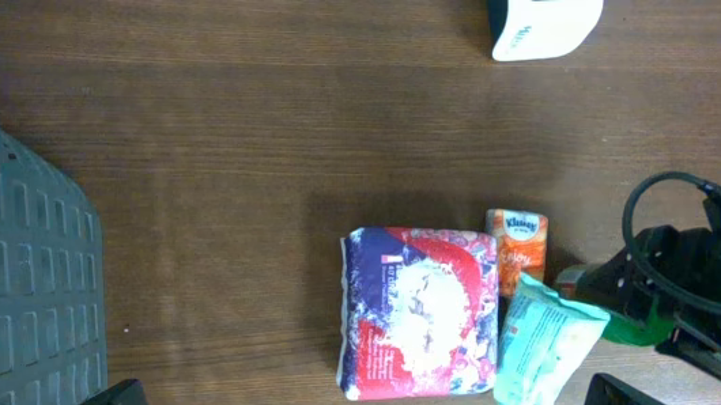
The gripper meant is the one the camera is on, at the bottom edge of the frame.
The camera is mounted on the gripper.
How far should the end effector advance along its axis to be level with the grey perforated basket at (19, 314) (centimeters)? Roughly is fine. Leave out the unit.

12

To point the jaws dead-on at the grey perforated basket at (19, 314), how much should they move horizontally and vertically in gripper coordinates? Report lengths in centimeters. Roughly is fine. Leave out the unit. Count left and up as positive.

(+19, -7)

